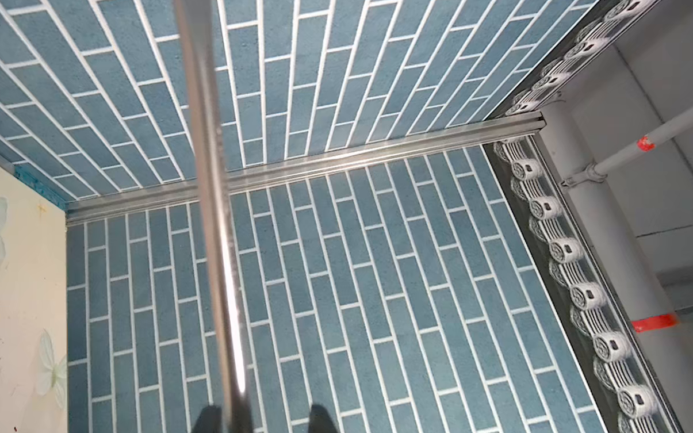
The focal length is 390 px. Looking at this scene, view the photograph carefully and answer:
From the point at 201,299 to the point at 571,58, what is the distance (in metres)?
0.727

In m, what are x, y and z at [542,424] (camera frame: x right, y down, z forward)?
(0.297, 0.308, 0.718)

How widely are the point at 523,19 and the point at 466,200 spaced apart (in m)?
0.329

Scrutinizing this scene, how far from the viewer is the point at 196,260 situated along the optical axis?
2.258 ft

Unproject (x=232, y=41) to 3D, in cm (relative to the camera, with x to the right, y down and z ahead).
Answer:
(-13.6, -19.1, 42.7)

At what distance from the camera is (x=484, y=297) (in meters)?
0.766

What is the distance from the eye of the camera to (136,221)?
2.263ft

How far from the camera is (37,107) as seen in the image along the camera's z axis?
412 mm

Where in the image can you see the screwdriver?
(207, 156)

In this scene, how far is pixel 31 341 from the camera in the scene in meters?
0.456

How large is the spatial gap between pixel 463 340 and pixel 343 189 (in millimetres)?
322

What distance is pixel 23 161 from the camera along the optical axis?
49.4cm

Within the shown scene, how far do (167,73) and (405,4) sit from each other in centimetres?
29.7

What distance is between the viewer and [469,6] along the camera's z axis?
51.1 centimetres

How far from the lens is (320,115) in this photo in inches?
25.28

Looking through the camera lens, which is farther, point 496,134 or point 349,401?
point 496,134

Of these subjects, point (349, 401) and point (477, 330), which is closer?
point (349, 401)
